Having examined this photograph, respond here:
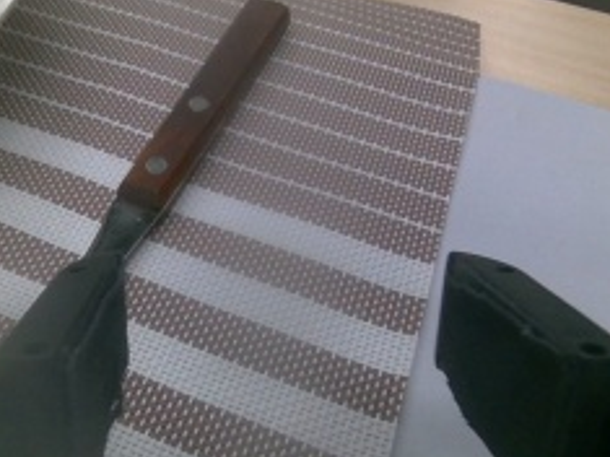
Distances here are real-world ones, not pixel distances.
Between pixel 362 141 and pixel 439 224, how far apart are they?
0.04 meters

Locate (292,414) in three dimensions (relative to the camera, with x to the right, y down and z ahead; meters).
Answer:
(-0.003, 0.040, 0.121)

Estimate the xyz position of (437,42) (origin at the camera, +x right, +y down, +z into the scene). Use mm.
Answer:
(48, -69, 221)

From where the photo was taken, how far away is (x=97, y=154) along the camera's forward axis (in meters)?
0.16

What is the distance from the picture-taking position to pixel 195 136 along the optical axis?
0.516ft

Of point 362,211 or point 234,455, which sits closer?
point 234,455

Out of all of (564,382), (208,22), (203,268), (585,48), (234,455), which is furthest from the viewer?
(585,48)

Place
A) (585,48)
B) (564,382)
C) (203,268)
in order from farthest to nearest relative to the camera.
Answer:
(585,48) > (203,268) > (564,382)

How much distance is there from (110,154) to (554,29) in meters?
0.20

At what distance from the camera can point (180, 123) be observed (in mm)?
159

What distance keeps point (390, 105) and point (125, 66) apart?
8.7cm

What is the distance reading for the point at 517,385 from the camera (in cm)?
8.1

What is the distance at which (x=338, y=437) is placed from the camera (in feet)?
0.39

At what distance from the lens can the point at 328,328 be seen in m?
0.14

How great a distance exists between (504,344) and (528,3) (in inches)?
9.27

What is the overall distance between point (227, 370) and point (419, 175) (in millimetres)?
83

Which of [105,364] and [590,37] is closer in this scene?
[105,364]

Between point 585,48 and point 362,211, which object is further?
point 585,48

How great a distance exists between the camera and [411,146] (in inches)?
6.99

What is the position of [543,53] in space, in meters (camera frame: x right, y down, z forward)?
(0.095, -0.070, 0.245)

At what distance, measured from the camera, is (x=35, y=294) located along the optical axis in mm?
127

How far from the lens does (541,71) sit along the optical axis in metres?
0.23

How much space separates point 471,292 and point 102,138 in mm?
116
